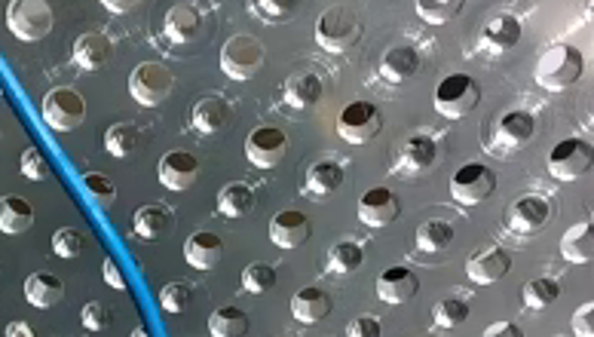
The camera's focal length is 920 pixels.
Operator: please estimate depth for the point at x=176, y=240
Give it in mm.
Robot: approx. 209 millimeters
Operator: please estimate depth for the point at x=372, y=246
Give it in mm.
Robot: approx. 212 millimeters
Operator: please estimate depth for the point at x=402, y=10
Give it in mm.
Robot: approx. 195 millimeters
